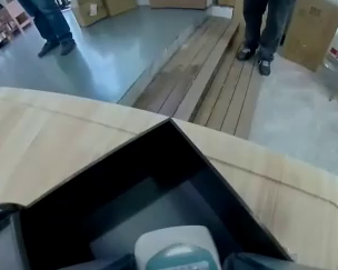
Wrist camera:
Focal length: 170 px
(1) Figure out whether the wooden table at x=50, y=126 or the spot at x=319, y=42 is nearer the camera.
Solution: The wooden table at x=50, y=126
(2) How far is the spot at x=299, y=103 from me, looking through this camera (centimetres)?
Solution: 112.4 centimetres
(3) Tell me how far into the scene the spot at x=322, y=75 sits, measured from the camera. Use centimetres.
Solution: 136.0 centimetres
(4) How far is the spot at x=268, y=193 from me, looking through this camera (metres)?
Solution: 0.121 metres
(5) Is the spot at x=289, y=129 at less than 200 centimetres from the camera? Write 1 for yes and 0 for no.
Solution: 1
